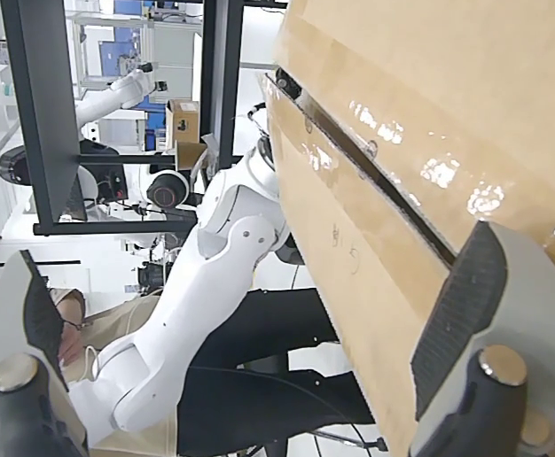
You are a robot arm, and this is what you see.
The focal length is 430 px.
Q1. Depth to the point at (471, 259), please.
A1. About 9.0 centimeters

Q2. Find the real distance, not the image one, between the point at (142, 93) and the point at (471, 259).
A2. About 162.2 centimeters

Q3. what is distance between the point at (87, 351) and the point at (29, 290)
A3. About 89.2 centimeters

Q4. Looking at this photo, what's the depth of the point at (509, 142)?
A4. About 9.8 centimeters

Q5. Tell me how far it is between the point at (246, 220) and the point at (509, 142).
A5. About 39.6 centimeters

Q6. Is it more than 110 centimeters from the camera to the point at (246, 220)?
A6. No

